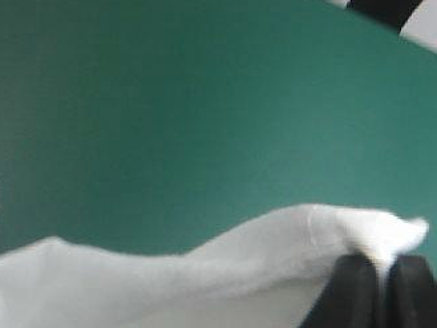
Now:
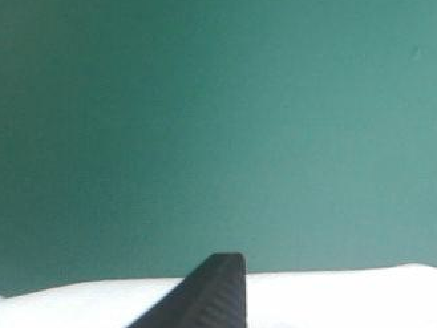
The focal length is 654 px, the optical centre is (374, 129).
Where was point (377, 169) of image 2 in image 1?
[420, 244]
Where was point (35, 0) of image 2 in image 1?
[236, 119]
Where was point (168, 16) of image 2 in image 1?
[309, 140]
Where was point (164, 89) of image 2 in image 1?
[304, 180]
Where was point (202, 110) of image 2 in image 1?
[325, 195]
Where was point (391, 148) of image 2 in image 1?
[429, 233]
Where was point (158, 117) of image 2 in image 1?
[300, 194]
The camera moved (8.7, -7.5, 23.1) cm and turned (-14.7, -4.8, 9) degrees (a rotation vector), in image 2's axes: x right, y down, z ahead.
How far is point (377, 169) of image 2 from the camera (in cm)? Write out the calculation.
Match in image 1: (420, 244)
Lens distortion: small
With the camera's turn undone = (420, 244) rotated by (14.7, 4.8, -9) degrees = (479, 63)
Parallax in y = 63 − 169 = -106 px
Pixels from centre = 63 − 129 = -66 px
Depth = (focal length × move down − pixels from centre × move ahead) / parallax = (654 × (-7.5) − (-66) × 23.1) / (-106) = (-4905 − (-1524.6)) / (-106) = -3380.4 / (-106) = 31.9 cm
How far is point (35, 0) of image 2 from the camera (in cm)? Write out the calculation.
Match in image 1: (236, 119)
Lens distortion: small
With the camera's turn undone = (236, 119) rotated by (14.7, 4.8, -9) degrees = (276, -33)
Parallax in x = 276 − 35 = 241 px
Pixels from centre = 276 − 374 = -98 px
Depth = (focal length × move right − pixels from centre × move ahead) / parallax = (654 × 8.7 − (-98) × 23.1) / 241 = (5689.8 − (-2263.8)) / 241 = 7953.6 / 241 = 33.0 cm
